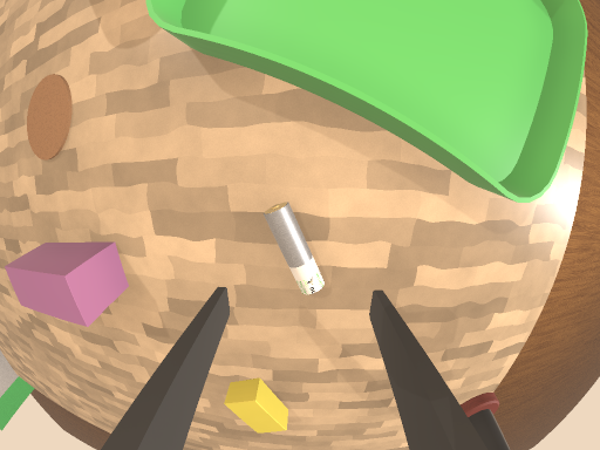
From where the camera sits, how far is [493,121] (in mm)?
148

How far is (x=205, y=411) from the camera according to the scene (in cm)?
27.3

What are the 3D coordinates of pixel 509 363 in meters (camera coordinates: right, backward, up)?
(0.283, -0.237, -0.188)

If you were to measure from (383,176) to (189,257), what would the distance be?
159 mm

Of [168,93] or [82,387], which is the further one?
[82,387]

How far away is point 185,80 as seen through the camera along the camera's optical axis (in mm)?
151

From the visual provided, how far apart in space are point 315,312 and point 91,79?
279 mm

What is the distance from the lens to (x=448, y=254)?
18.7 cm

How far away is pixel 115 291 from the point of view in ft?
0.61

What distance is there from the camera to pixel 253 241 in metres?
0.19

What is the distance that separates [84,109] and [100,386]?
0.42 meters

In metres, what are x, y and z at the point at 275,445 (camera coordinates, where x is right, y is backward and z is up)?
(-0.037, -0.300, -0.340)

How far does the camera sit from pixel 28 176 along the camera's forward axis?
0.17 meters

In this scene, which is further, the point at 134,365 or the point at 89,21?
the point at 134,365

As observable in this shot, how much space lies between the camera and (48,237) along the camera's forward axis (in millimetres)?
197

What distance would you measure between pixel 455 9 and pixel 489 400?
45.4cm

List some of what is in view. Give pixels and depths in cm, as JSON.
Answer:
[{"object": "battery", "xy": [294, 247], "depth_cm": 16.9}, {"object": "box", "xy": [257, 406], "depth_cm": 21.2}, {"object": "coaster", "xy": [49, 116], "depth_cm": 15.1}, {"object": "block", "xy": [69, 279], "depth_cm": 13.5}]

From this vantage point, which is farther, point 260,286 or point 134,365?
point 134,365
